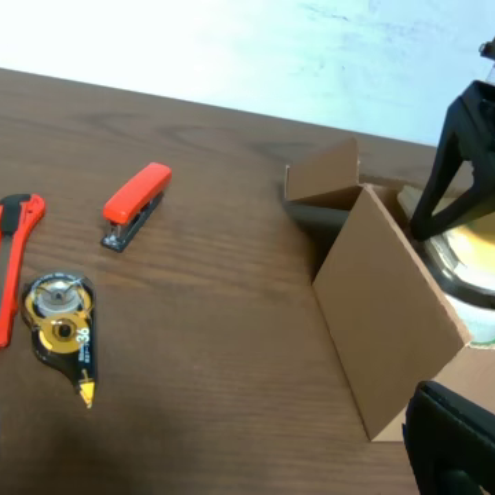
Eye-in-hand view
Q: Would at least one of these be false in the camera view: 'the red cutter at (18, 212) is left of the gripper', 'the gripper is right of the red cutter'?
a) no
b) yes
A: a)
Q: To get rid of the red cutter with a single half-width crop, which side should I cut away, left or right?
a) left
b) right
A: a)
